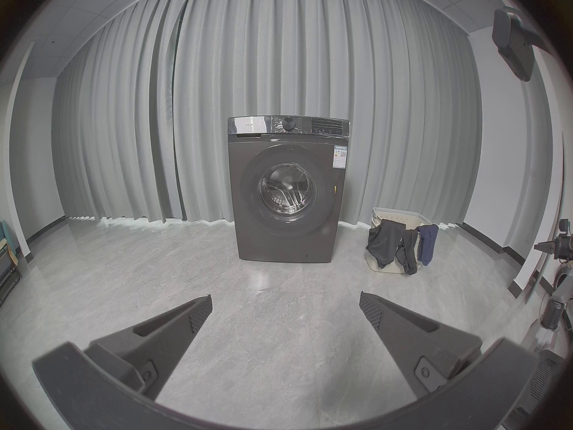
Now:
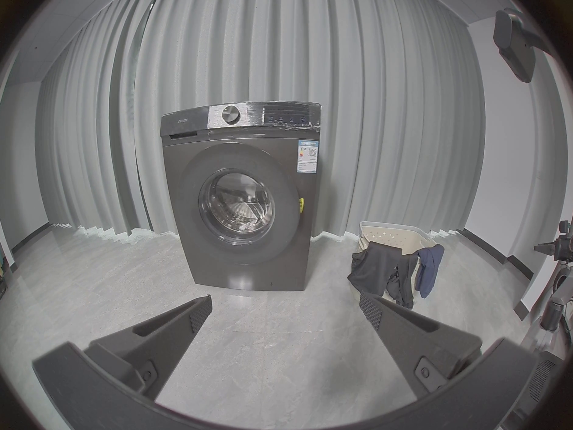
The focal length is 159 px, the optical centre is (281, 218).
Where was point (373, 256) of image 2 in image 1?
[385, 229]
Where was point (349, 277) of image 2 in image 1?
[367, 247]
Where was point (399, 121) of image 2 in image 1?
[404, 127]
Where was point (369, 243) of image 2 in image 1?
[381, 220]
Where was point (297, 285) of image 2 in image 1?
[327, 256]
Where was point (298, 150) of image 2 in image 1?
[334, 152]
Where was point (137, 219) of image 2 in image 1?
[171, 209]
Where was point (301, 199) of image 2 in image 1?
[334, 187]
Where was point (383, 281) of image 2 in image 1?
[393, 249]
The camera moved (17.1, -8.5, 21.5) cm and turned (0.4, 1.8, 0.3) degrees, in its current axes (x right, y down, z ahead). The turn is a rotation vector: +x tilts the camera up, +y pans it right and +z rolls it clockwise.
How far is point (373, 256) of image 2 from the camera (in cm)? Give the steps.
In image 1: (385, 229)
Lens distortion: too large to triangulate
Estimated depth ≈ 57.6 cm
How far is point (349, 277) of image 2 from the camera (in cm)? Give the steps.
In image 1: (367, 247)
Lens distortion: too large to triangulate
Estimated depth ≈ 64.2 cm
